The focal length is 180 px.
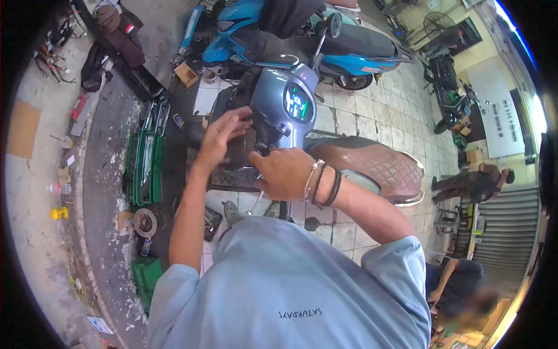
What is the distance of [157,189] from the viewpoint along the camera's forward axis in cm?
118.0

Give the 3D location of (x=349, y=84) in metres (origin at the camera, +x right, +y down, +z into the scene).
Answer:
(0.677, -0.862, 1.508)

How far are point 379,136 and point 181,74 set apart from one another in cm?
228.9

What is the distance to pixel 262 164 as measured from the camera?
30.2cm

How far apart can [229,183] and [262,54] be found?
3.621 ft

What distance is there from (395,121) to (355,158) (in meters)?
1.760

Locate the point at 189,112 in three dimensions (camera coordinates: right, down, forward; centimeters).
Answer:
(-83.7, -56.2, 143.9)

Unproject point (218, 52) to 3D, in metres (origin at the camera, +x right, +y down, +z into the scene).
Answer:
(-0.553, -1.070, 1.261)

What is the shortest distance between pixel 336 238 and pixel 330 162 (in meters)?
1.125

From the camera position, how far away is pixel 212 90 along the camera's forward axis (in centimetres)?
147.6

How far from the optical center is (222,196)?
1.432 m

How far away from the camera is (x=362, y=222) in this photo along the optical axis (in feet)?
0.872

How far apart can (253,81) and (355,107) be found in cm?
168.7

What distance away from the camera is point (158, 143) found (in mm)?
1175

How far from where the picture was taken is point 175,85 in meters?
1.377

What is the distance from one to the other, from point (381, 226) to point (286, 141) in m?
0.365

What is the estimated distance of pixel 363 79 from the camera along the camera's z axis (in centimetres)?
149.4

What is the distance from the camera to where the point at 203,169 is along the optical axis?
345mm
